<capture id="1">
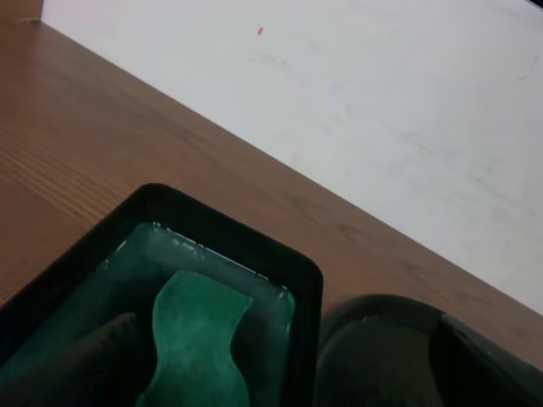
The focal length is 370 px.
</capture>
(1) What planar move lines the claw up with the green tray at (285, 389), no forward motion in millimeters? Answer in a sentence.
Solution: It needs 0 mm to the right and 183 mm down.
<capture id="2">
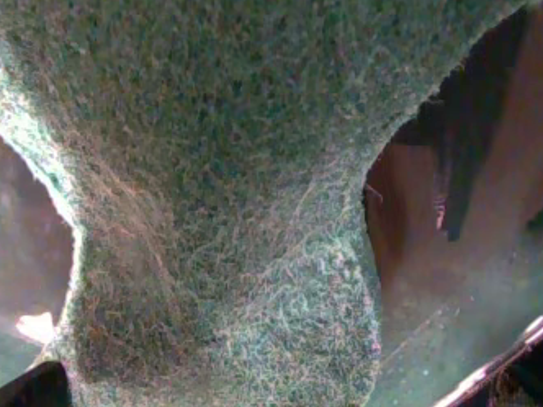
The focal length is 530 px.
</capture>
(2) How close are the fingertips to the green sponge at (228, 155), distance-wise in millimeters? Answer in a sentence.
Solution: It's 51 mm.
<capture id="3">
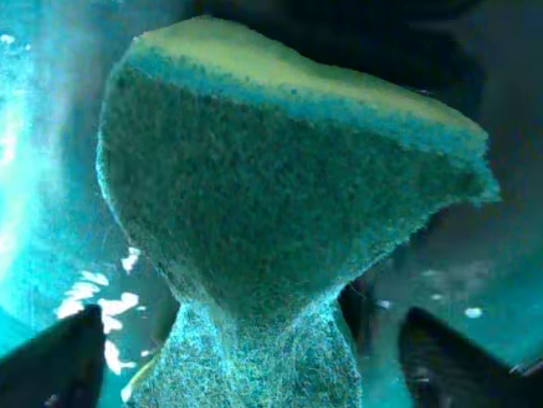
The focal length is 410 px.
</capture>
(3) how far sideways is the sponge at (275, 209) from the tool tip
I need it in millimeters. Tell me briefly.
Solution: 5 mm to the right, more or less.
